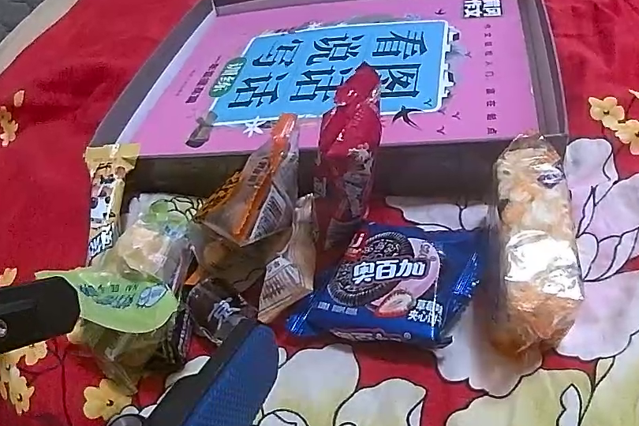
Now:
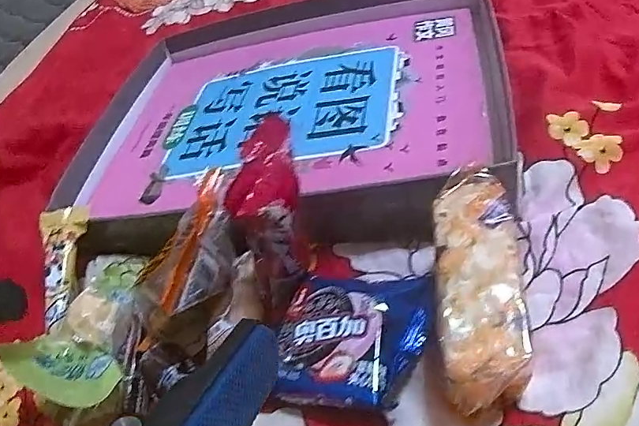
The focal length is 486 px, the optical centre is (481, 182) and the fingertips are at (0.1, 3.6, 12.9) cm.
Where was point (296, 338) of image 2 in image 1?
[354, 277]
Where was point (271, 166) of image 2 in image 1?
[361, 113]
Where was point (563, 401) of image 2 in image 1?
[597, 349]
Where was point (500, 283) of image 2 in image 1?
[555, 236]
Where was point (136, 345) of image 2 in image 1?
[183, 279]
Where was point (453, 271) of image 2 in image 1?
[515, 222]
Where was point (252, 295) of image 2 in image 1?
[307, 237]
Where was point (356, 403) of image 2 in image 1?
[414, 338]
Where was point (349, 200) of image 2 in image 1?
[403, 156]
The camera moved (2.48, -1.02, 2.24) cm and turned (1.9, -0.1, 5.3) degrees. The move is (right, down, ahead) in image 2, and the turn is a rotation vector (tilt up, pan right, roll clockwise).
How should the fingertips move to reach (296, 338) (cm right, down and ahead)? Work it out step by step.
Match in image 1: (354, 277)
Lens distortion: too large to triangulate
Depth by eye ≈ 18.0 cm
Right of the camera ≈ -7.5 cm
Down from the camera ≈ 6.3 cm
From the fingertips = (right, down, depth) − fingertips = (-7.5, 6.3, 18.0) − (0.1, 3.6, 12.9) = (-7.6, 2.7, 5.1) cm
If I closed now, would that point be between the fingertips? no
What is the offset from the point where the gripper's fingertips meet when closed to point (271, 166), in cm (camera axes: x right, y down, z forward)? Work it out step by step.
Match in image 1: (361, 113)
Lens distortion: too large to triangulate
Depth by eye ≈ 15.2 cm
Right of the camera ≈ -7.0 cm
Down from the camera ≈ -0.5 cm
From the fingertips = (right, down, depth) − fingertips = (-7.0, -0.5, 15.2) − (0.1, 3.6, 12.9) = (-7.1, -4.1, 2.3) cm
If I closed now, would that point be between the fingertips? no
